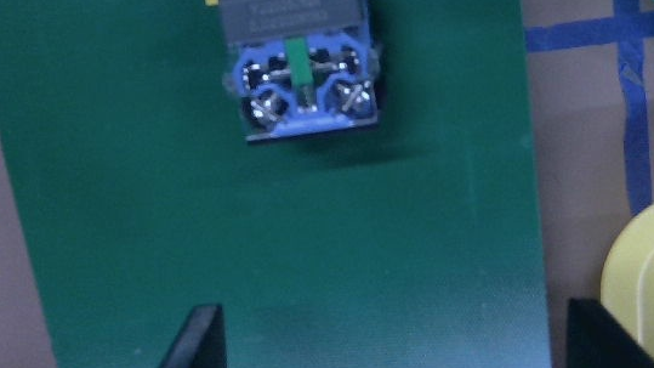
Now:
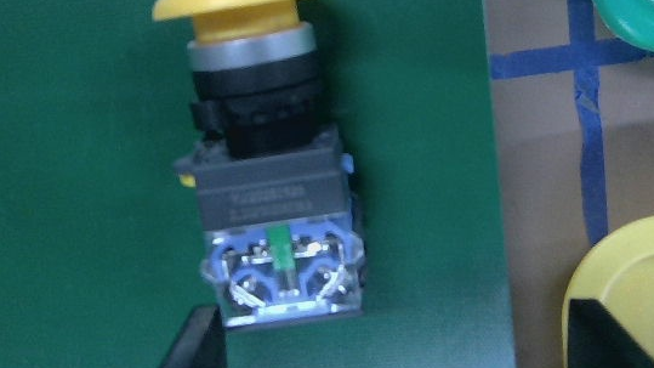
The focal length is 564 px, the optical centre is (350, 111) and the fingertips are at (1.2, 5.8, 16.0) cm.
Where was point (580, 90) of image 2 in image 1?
[624, 62]
